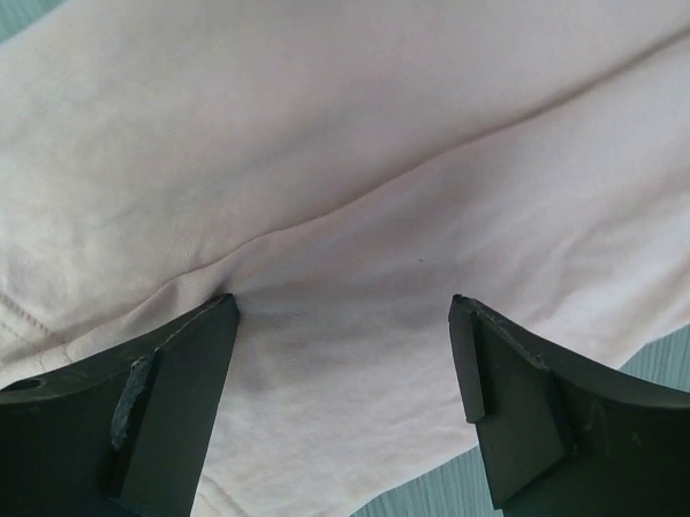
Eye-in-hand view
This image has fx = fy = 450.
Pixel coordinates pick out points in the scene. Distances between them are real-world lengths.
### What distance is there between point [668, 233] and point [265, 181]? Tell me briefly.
Straight-line distance, point [668, 233] to point [265, 181]: 15.3cm.

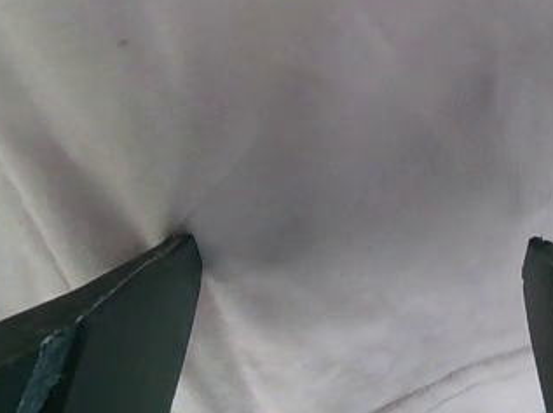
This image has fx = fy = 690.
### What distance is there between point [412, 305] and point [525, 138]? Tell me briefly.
Straight-line distance, point [412, 305] to point [525, 138]: 5.1cm.

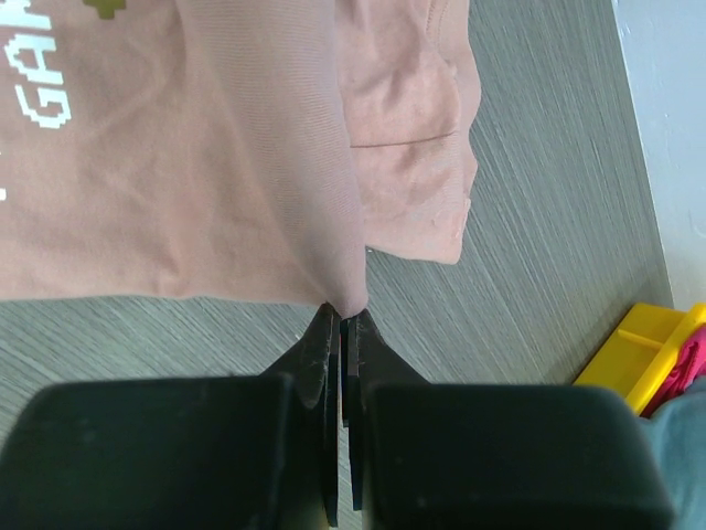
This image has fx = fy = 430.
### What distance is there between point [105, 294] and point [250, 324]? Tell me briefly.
Straight-line distance, point [105, 294] to point [250, 324]: 7.0cm.

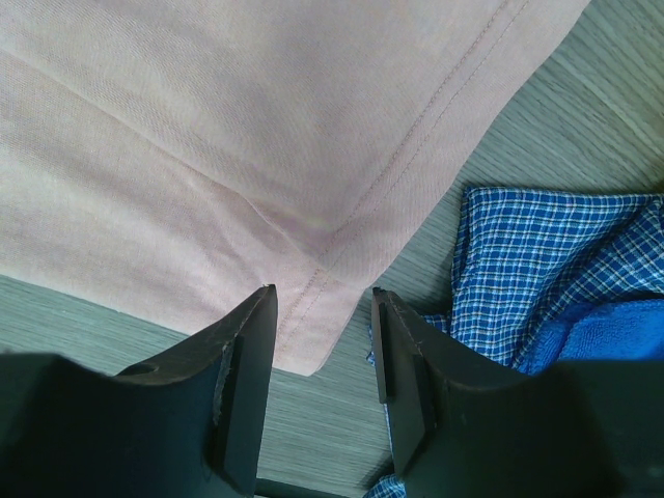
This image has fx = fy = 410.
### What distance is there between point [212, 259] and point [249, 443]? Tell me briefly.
Straight-line distance, point [212, 259] to point [249, 443]: 9.5cm.

